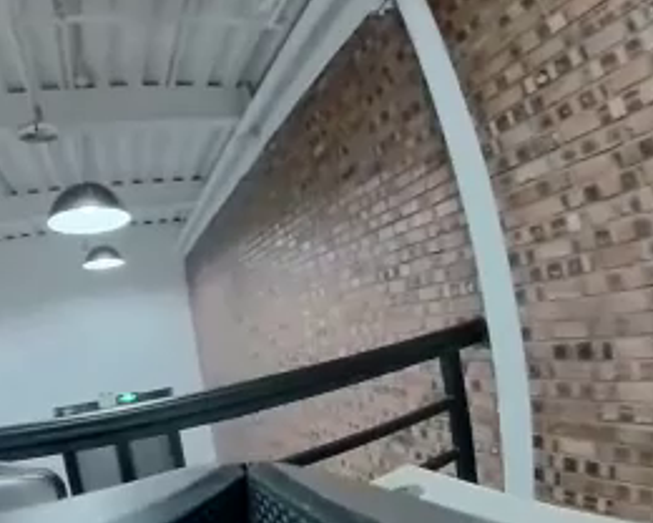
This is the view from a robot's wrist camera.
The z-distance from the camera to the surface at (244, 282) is 3.15 metres.
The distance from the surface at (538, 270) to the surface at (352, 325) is 1.01 metres.
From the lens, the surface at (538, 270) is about 1.09 metres away.
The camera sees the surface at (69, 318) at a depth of 4.01 metres.
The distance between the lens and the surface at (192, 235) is 4.31 metres.
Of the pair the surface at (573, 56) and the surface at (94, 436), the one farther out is the surface at (573, 56).
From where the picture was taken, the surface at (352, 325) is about 1.92 metres away.
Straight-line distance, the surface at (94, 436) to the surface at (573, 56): 1.50 metres.
